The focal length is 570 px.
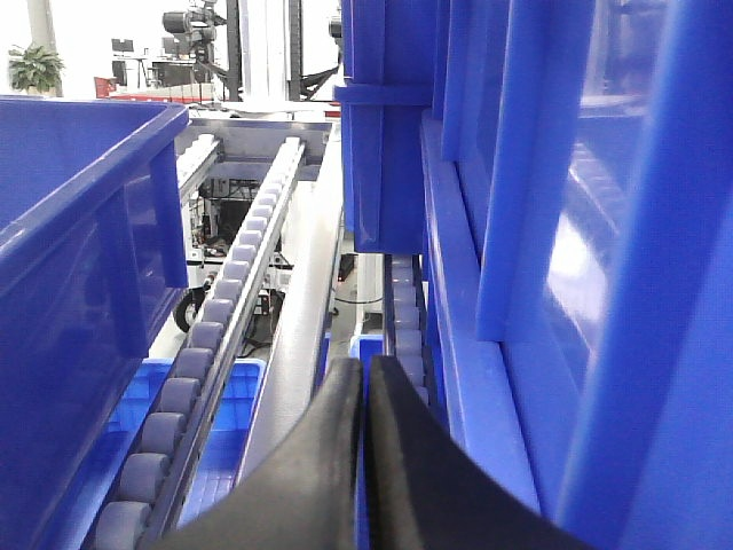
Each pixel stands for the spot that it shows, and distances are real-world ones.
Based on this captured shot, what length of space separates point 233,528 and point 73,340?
30.6 centimetres

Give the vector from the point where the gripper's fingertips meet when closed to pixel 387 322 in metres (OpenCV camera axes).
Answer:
(0.022, 0.034, 0.430)

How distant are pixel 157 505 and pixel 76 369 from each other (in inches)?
3.60

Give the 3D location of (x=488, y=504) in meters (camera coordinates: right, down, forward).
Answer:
(0.014, 0.029, 0.067)

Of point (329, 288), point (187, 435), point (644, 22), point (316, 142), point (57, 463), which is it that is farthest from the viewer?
point (316, 142)

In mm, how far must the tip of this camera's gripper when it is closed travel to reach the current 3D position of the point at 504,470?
52

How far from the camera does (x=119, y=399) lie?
1.308 ft

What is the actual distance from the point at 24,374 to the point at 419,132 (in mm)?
369

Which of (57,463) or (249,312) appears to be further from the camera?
(249,312)

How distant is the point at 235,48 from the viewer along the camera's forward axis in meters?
2.156

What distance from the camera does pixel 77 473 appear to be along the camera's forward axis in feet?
1.108

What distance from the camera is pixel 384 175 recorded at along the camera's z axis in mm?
551

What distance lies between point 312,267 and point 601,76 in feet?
1.357

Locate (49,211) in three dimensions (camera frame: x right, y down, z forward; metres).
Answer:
(-0.154, -0.022, 0.279)

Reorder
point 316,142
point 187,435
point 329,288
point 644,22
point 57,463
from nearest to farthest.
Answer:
point 644,22 → point 57,463 → point 187,435 → point 329,288 → point 316,142

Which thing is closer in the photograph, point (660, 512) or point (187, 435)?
point (660, 512)

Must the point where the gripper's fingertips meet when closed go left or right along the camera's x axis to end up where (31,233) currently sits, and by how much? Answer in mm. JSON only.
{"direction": "left", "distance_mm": 151}

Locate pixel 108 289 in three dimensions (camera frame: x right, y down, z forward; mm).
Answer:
(-163, 21, 361)

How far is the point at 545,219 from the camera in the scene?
0.527 ft

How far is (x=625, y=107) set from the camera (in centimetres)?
13.7

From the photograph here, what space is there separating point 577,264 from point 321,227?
48.7 centimetres

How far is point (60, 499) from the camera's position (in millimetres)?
315

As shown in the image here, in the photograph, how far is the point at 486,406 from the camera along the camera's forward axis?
17.3 centimetres

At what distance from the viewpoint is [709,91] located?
10.1 cm

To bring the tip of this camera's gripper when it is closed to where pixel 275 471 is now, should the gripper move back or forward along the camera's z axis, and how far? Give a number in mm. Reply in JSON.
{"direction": "back", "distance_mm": 46}

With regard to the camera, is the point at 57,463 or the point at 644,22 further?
the point at 57,463

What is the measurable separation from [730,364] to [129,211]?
370 mm
